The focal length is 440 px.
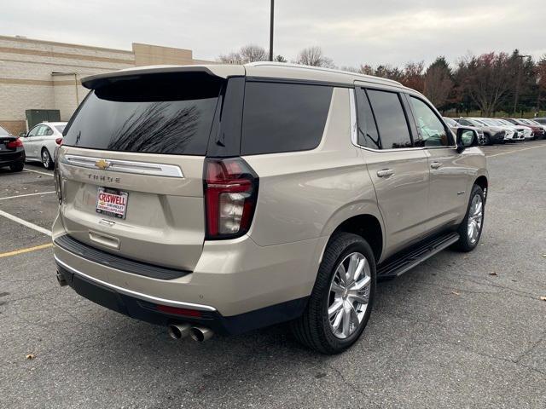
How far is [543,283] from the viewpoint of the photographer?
438 cm

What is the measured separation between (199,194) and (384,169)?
5.31ft

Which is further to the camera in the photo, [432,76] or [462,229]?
[432,76]

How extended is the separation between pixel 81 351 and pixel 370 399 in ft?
6.52

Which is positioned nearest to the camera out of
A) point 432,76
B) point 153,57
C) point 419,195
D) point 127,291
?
point 127,291

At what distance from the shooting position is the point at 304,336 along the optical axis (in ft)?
9.44

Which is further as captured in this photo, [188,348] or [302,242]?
[188,348]

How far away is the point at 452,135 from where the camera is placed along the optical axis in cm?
465

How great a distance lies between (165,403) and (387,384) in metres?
1.33

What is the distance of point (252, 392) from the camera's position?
262 centimetres

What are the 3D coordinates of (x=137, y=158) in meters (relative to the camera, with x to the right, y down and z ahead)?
(-0.76, -0.26, 2.48)

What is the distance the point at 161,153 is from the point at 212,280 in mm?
754

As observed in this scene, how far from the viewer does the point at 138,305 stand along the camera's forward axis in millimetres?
2463

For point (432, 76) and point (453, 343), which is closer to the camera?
point (453, 343)

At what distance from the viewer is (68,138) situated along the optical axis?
3127 millimetres

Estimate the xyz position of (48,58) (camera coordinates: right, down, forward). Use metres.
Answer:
(-14.93, -9.72, 29.16)

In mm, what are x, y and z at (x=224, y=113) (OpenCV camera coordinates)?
(-256, -483, 2334)

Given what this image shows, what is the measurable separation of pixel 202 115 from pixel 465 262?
12.5ft

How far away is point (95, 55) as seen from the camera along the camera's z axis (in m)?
31.4

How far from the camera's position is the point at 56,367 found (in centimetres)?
288

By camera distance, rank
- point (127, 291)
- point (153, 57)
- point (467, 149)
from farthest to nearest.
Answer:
point (153, 57), point (467, 149), point (127, 291)

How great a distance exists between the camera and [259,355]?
9.95ft

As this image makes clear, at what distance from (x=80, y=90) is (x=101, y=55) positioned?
4338 mm
